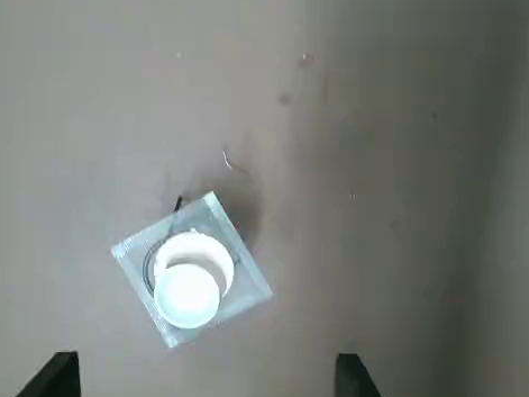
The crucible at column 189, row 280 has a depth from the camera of 435 mm.
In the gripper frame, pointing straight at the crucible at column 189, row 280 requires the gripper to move down.
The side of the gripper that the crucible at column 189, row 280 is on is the left.
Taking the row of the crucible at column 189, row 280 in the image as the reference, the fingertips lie below it.
